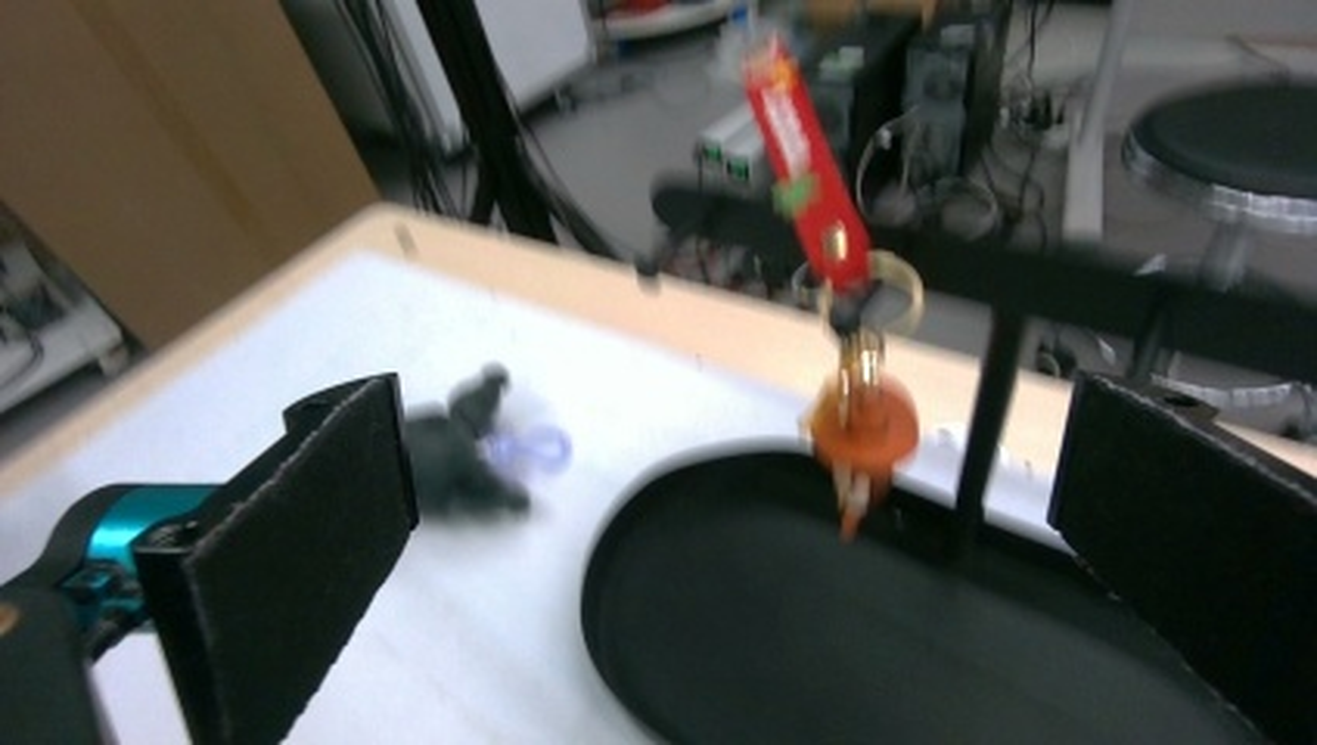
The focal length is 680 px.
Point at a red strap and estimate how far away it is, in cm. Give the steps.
Location: (812, 194)
Edges: (776, 181), (831, 158)
Size in pixels = sqrt((831 - 776)^2 + (181 - 158)^2) = 60 px
Physical size ≈ 1.7 cm
Depth = focal length * physical size / size in pixels = 680 * 1.7 / 60 = 19.3 cm
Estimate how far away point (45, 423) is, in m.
1.59
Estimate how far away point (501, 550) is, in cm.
36.9
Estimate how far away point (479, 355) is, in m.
0.49
